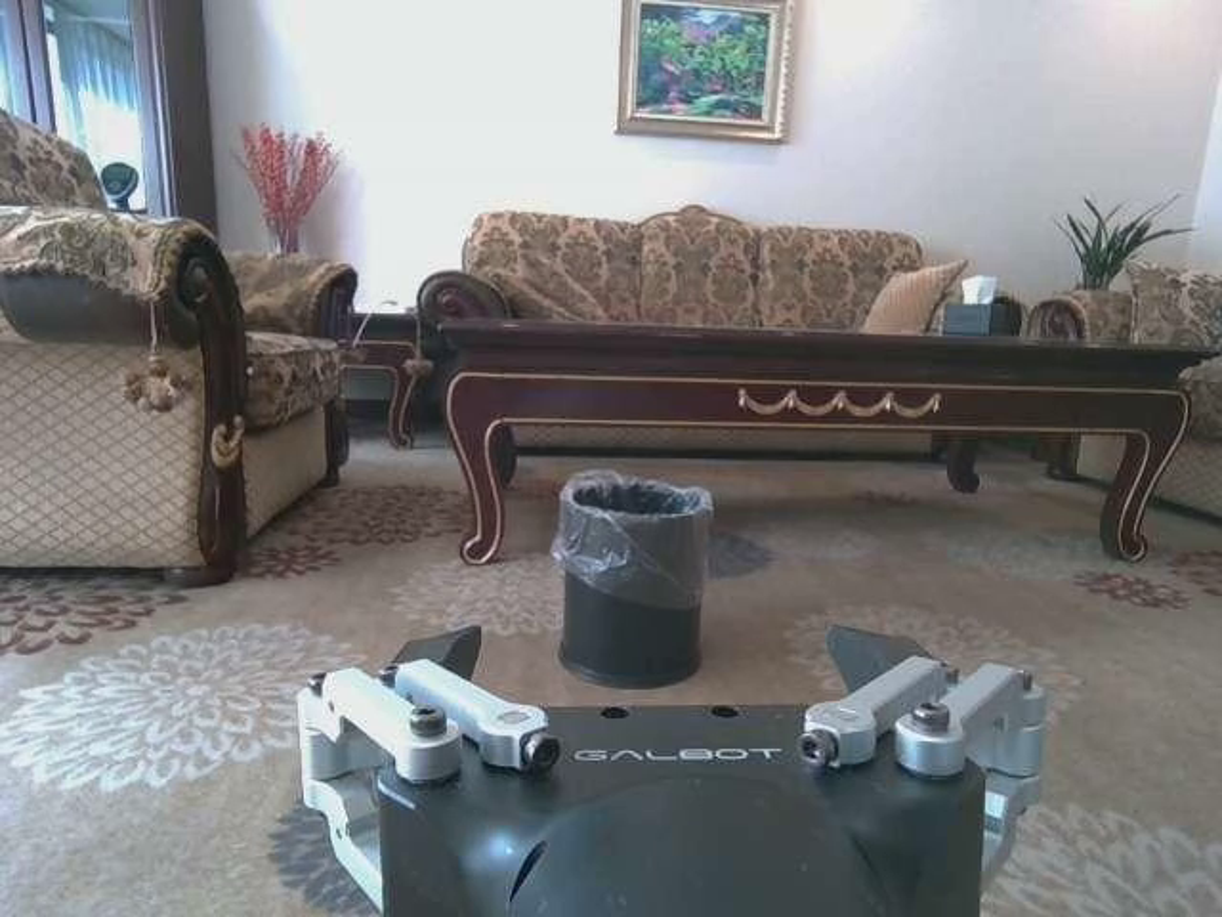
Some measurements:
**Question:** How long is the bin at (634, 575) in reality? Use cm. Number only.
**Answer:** 34.4

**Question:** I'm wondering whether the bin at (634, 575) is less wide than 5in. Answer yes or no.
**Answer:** No.

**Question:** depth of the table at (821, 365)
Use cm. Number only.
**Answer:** 160.5

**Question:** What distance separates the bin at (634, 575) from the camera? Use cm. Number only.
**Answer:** 107.0

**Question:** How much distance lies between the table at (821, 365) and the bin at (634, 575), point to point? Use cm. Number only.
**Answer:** 77.2

